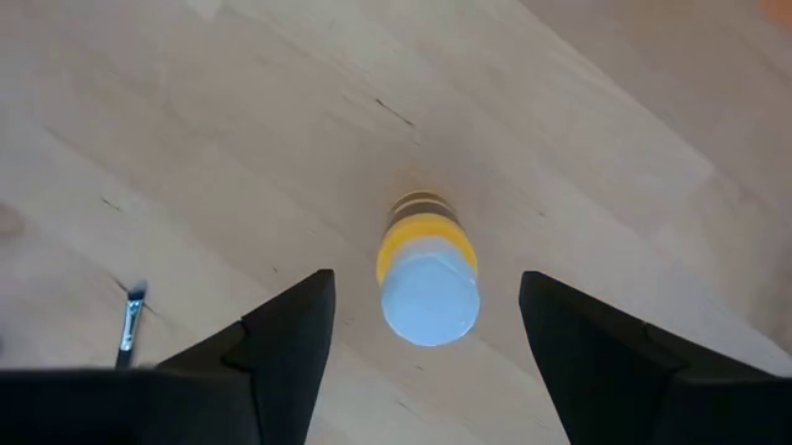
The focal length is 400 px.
[INFO] TCP correction for the thin brush seen at x=130, y=320: left: 157 millimetres, then down: 75 millimetres
[INFO] the thin brush seen at x=130, y=320 depth (from camera): 221 millimetres
[INFO] hand-frame displacement to the white cap seen at x=427, y=278: left: 2 millimetres, then up: 3 millimetres, then back: 1 millimetre
